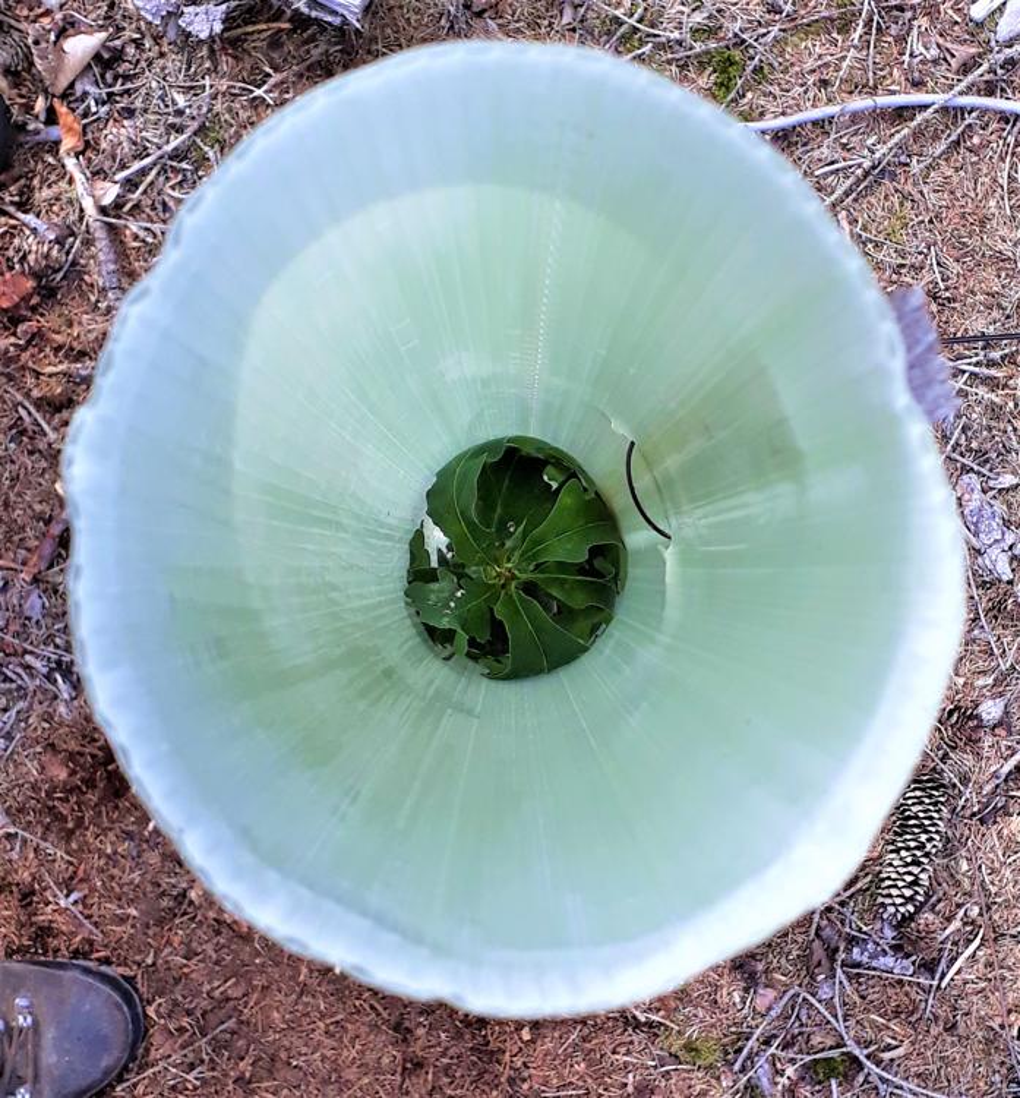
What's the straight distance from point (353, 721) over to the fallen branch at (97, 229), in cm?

48.0

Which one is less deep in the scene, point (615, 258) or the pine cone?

point (615, 258)

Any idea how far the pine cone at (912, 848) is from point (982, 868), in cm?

6.3

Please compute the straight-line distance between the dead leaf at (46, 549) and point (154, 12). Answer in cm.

38.6

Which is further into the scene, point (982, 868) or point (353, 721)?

point (982, 868)

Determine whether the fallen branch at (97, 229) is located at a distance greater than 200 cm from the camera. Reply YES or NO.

NO.

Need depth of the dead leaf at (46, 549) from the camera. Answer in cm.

115.6

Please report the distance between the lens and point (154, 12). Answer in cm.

113.2

